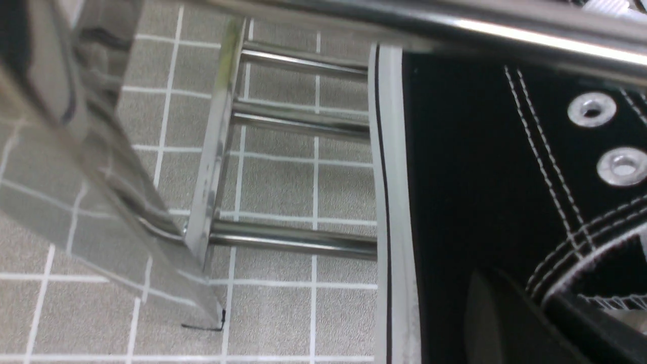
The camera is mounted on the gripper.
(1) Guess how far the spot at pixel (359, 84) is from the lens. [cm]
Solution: ~33.0 centimetres
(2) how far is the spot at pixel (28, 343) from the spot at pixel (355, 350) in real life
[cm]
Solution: ~17.0 centimetres
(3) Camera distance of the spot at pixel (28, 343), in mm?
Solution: ~231 millimetres
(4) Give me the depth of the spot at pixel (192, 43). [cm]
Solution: ~31.7 centimetres
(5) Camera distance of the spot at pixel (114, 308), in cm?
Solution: ~24.5 centimetres
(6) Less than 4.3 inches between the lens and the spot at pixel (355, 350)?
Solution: No
